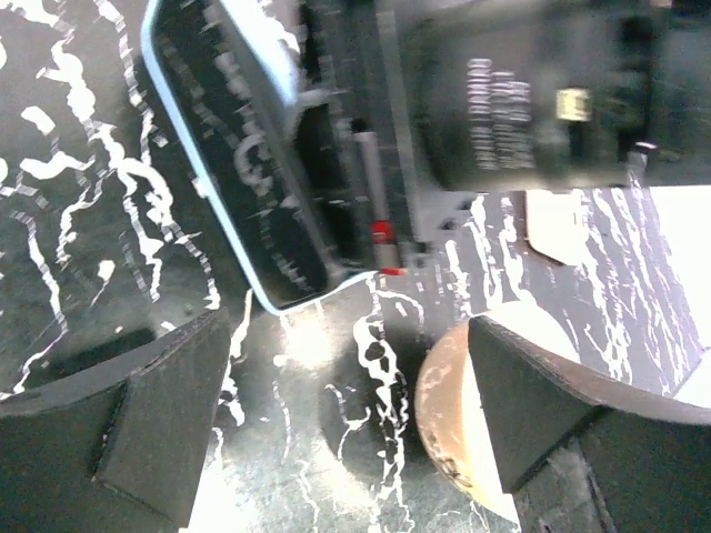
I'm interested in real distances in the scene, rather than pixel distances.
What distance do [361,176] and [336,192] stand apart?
0.022m

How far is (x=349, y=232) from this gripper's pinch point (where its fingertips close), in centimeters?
3.5

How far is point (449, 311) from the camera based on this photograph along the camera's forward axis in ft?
1.004

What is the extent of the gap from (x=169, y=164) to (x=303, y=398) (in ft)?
0.441

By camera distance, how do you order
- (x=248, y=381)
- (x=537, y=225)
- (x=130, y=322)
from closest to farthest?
(x=130, y=322)
(x=248, y=381)
(x=537, y=225)

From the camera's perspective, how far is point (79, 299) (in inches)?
6.87

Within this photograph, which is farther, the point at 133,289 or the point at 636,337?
the point at 636,337

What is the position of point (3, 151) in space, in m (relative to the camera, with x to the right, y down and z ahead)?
(-0.140, -0.047, 0.170)

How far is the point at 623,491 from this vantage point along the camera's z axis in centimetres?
6.7

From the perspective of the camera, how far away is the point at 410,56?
4.55 inches

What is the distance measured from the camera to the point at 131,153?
7.84 inches

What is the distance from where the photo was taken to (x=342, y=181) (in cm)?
15.4

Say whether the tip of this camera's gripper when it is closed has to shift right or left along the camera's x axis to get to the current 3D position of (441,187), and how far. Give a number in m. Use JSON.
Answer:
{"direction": "right", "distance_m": 0.029}

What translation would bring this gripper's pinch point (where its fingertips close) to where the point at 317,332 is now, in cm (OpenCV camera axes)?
(-2.0, 1.5, 8.9)

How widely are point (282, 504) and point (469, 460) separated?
9.1 cm

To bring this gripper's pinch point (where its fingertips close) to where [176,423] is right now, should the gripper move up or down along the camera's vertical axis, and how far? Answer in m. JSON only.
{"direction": "down", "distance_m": 0.018}

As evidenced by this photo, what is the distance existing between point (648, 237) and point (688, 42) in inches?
22.98

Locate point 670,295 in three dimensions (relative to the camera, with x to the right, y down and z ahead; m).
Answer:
(0.420, 0.034, 0.575)

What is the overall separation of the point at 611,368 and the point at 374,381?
306mm

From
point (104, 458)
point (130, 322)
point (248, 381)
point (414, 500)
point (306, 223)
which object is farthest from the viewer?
point (414, 500)

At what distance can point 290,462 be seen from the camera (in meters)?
0.213

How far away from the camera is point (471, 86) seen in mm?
111

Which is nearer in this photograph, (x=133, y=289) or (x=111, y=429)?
(x=111, y=429)

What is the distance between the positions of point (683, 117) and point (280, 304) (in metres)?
0.159

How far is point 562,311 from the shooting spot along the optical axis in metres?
0.399

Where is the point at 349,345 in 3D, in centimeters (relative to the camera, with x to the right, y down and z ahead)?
(-0.4, 4.3, 24.9)

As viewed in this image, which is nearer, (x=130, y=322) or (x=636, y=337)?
(x=130, y=322)
